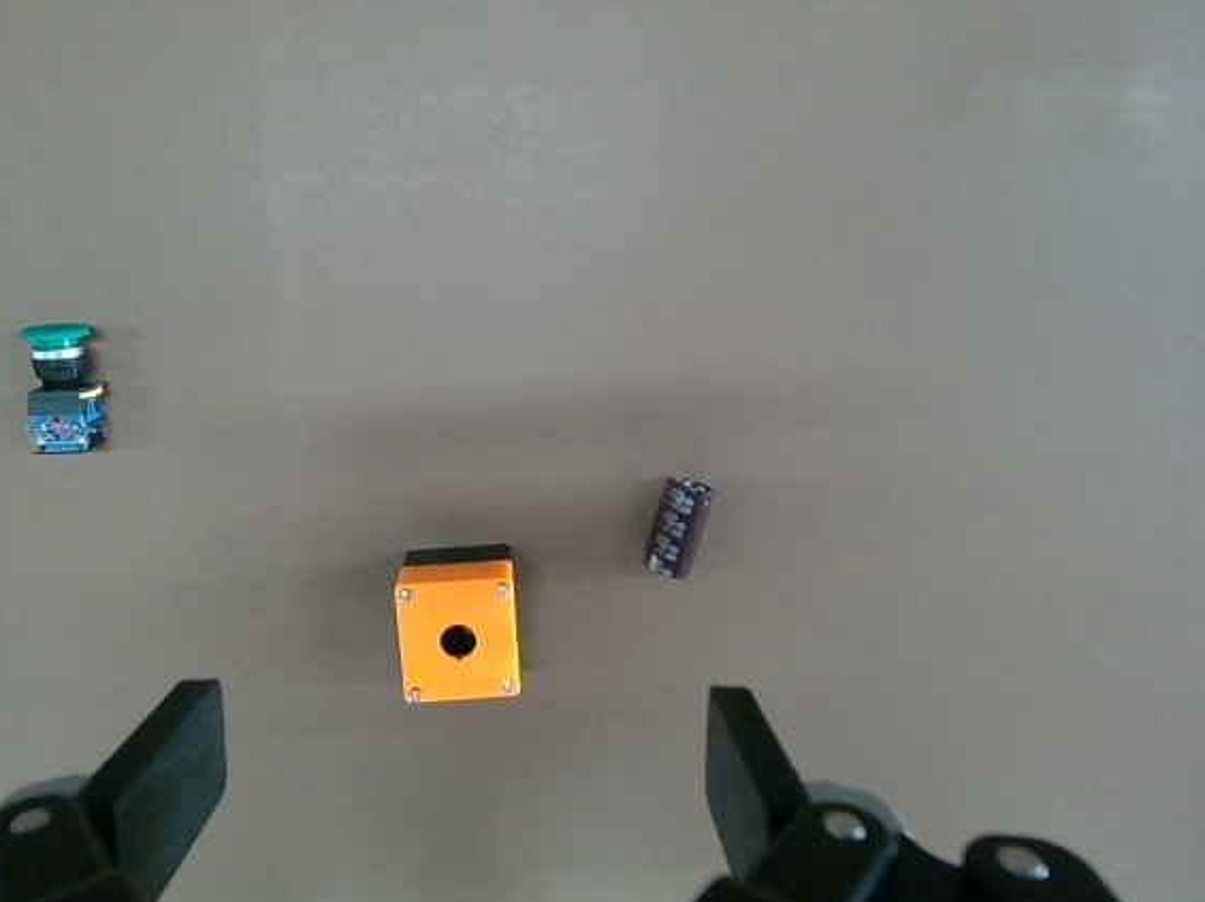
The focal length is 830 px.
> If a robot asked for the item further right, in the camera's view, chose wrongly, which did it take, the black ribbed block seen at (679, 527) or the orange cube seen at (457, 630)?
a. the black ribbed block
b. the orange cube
b
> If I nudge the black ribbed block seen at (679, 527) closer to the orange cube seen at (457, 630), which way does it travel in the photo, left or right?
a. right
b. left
b
